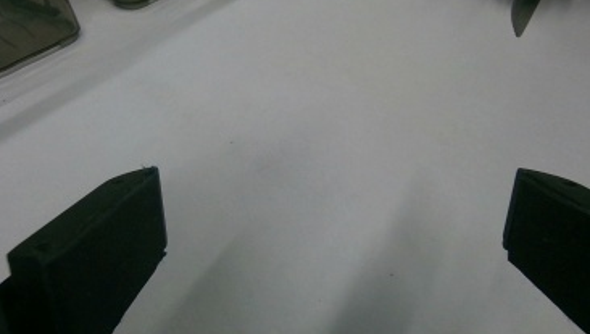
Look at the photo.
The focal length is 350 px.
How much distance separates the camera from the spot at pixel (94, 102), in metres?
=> 0.153 m
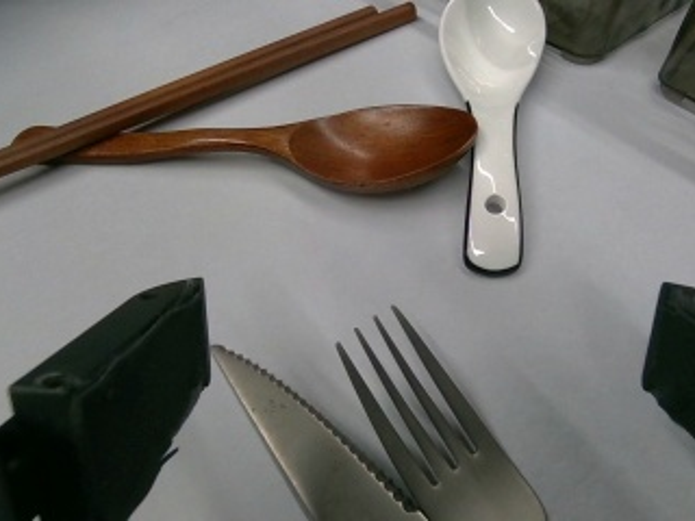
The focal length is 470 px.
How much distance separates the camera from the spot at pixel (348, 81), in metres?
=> 0.203 m
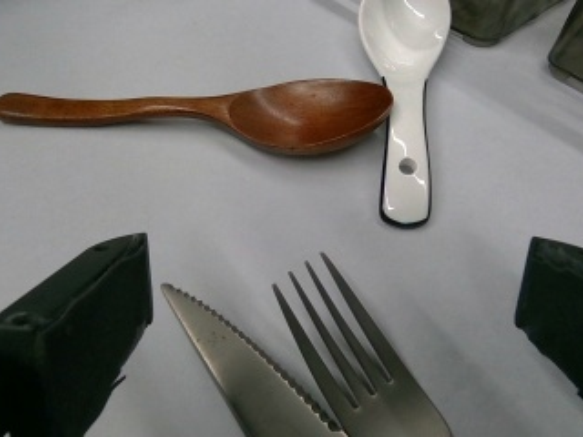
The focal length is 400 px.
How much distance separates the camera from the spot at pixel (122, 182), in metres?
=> 0.160 m
